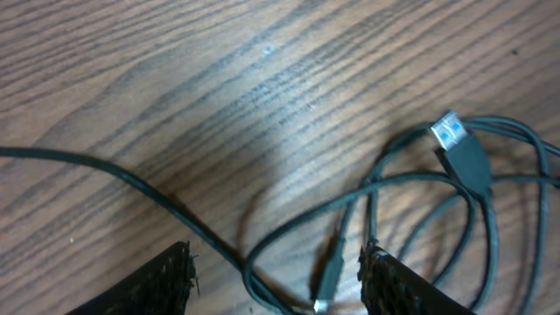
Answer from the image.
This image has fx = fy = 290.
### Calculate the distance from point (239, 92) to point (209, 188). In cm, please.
around 5.1 cm

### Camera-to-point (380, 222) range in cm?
around 15.6 cm

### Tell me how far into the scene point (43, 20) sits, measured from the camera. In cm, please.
around 13.0 cm

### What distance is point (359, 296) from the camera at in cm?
around 15.6 cm

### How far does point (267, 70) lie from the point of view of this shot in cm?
around 14.4 cm

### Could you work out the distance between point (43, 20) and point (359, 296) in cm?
around 20.9 cm

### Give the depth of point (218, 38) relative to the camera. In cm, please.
around 14.1 cm

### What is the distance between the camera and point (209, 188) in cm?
around 14.3 cm

